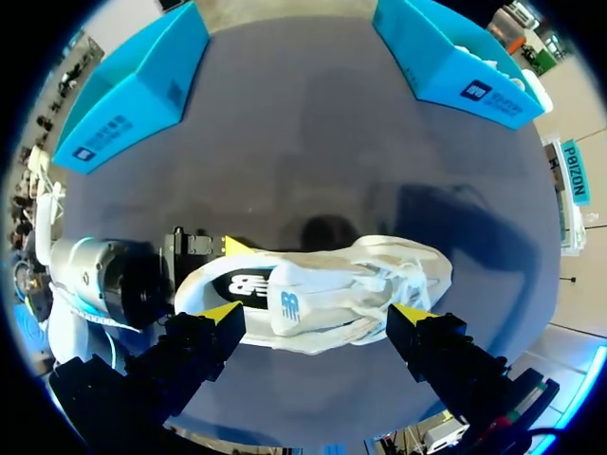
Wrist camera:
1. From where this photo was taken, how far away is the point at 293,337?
About 151 millimetres.
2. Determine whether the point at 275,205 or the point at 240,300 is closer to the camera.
The point at 240,300.
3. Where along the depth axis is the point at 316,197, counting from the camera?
About 244 millimetres.
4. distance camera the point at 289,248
About 239 millimetres.
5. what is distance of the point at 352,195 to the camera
About 246 millimetres.
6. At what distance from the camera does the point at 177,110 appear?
About 222 millimetres.
